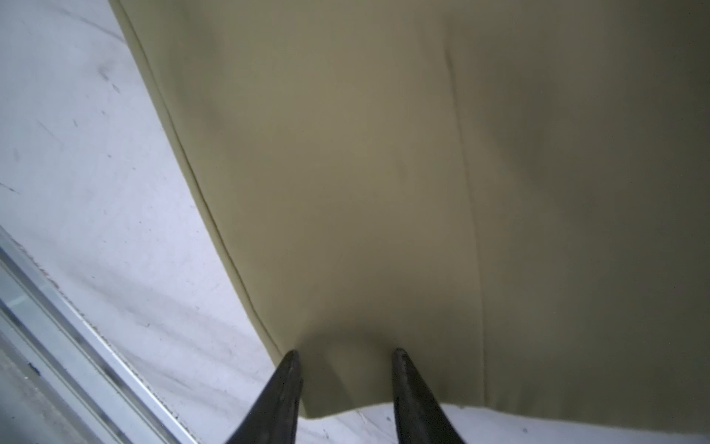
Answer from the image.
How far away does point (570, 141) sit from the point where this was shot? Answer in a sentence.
From the lens, point (570, 141) is about 3.1 inches away.
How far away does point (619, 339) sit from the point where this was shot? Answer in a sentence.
From the lens, point (619, 339) is about 3.3 inches away.
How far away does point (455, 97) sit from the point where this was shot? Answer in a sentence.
From the lens, point (455, 97) is about 3.2 inches away.
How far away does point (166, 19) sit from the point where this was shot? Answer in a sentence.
From the lens, point (166, 19) is about 3.8 inches away.
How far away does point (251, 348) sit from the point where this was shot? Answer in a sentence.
From the lens, point (251, 348) is about 4.6 inches away.
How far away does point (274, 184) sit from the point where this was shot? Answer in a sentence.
From the lens, point (274, 184) is about 3.9 inches away.
